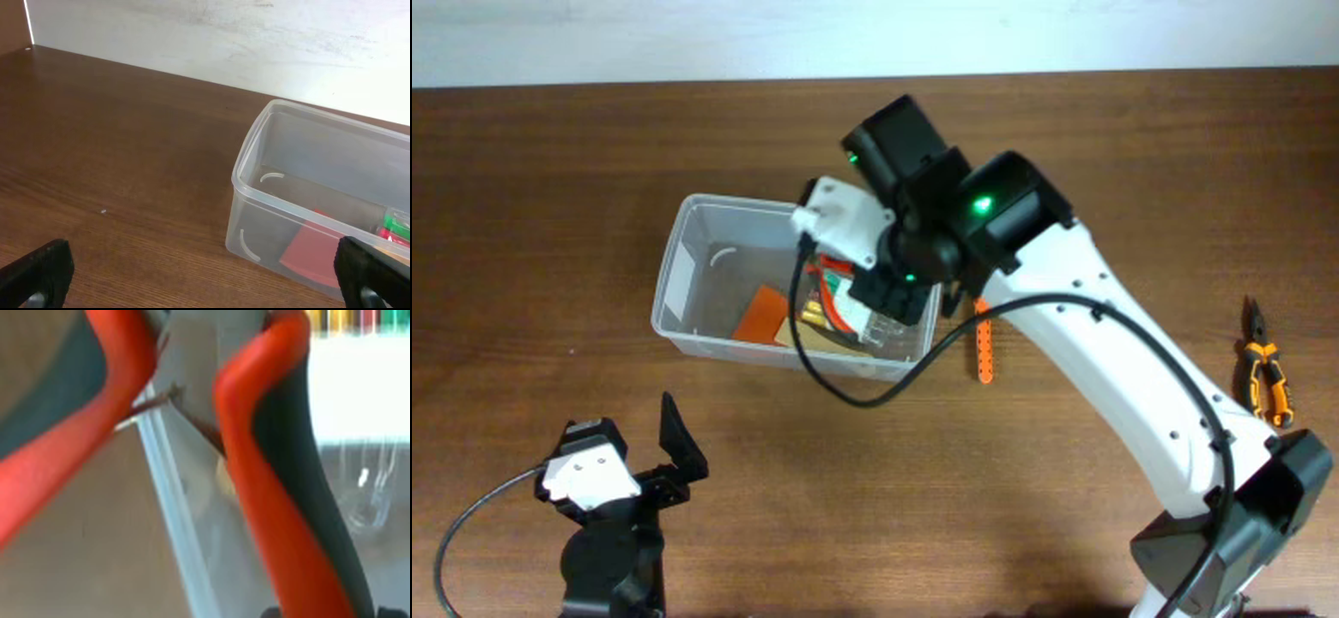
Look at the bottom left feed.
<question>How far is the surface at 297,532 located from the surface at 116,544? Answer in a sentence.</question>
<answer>That's roughly 0.264 m.</answer>
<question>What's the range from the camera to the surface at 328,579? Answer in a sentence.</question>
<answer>It's roughly 0.080 m from the lens.</answer>
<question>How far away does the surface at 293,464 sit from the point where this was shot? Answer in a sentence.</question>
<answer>The camera is 0.077 m from the surface at 293,464.</answer>
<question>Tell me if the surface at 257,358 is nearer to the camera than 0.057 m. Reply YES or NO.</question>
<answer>NO</answer>
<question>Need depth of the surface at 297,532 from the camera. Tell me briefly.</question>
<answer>0.078 m.</answer>
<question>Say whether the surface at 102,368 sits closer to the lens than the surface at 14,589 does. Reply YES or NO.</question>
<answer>YES</answer>
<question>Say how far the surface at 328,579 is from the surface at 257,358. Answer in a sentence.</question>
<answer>My estimate is 0.030 m.</answer>
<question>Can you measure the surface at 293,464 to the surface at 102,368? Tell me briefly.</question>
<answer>0.025 m</answer>
